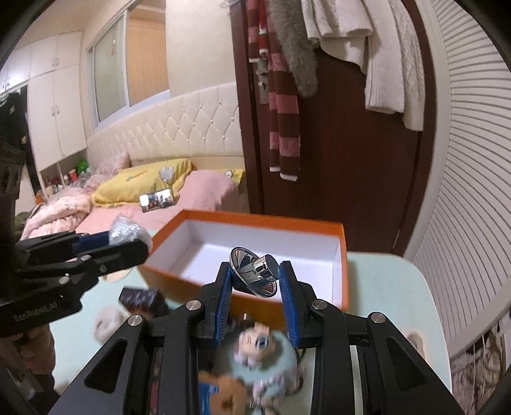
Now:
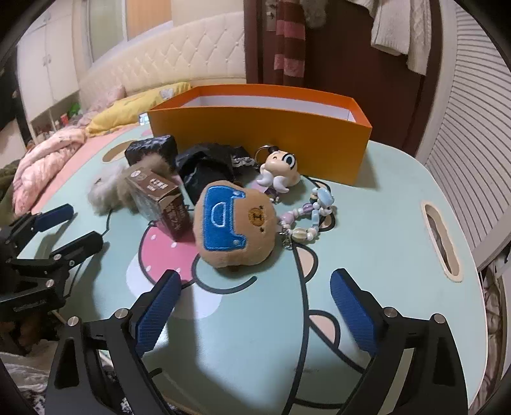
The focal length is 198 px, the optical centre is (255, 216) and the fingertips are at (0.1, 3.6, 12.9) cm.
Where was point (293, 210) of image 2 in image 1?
[264, 380]
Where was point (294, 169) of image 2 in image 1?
[267, 349]
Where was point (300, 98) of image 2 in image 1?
[285, 229]
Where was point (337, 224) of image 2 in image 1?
[305, 384]
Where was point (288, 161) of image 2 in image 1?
[261, 346]
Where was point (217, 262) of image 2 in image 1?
out of view
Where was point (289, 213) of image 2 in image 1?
[260, 385]
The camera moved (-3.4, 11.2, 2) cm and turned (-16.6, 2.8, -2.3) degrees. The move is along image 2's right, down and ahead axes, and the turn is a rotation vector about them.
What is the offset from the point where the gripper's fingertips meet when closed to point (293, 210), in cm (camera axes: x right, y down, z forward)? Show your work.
Same point in image 1: (264, 380)
Lens distortion: too large to triangulate
Depth by eye ≈ 15.4 cm
Right of the camera = (x − centre x) × depth ÷ focal length = (293 − 255) × 15.4 ÷ 198 = 3.0 cm
Down from the camera = (y − centre y) × depth ÷ focal length = (210 − 216) × 15.4 ÷ 198 = -0.5 cm
Offset = (right, down, depth) − fingertips = (3.0, -0.5, 15.4) − (0.1, 3.6, 12.9) = (2.9, -4.1, 2.5) cm
Would closing now pinch that exact spot? no
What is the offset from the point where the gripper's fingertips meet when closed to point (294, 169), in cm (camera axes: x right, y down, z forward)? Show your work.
Same point in image 1: (267, 349)
Lens distortion: too large to triangulate
Depth by eye ≈ 16.1 cm
Right of the camera ≈ 3.3 cm
Down from the camera ≈ -4.0 cm
Offset = (right, down, depth) − fingertips = (3.3, -4.0, 16.1) − (0.1, 3.6, 12.9) = (3.2, -7.6, 3.2) cm
Would closing now pinch that exact spot? no
